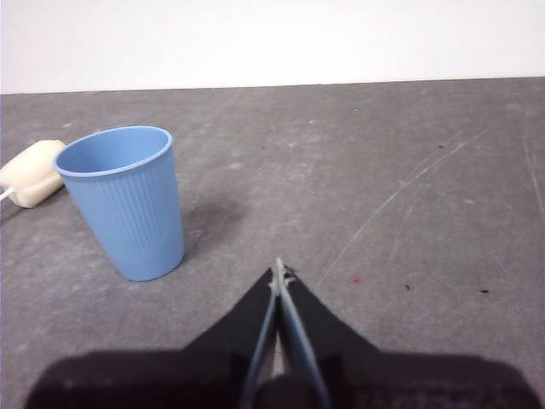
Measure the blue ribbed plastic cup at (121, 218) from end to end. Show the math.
Actual span ≈ 12.5 cm
Opposite edges: (110, 128), (129, 279)
Span in the image = sqrt((129 - 110)^2 + (279 - 128)^2) = 152 px
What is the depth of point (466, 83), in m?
0.643
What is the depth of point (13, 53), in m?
0.794
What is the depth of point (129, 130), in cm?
32.2
